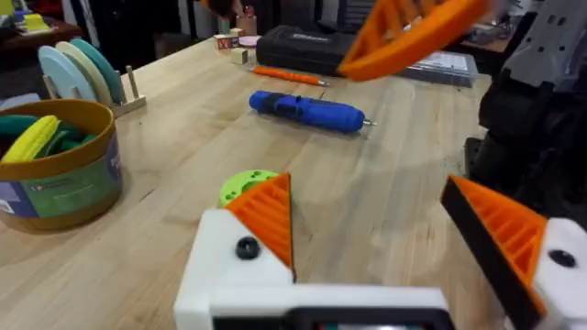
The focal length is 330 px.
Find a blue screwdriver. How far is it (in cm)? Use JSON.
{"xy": [307, 109], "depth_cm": 56.2}
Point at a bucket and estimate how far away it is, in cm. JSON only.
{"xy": [60, 165], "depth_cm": 31.5}
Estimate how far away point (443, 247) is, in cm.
37.7
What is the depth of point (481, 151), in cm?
44.7
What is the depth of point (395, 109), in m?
0.661
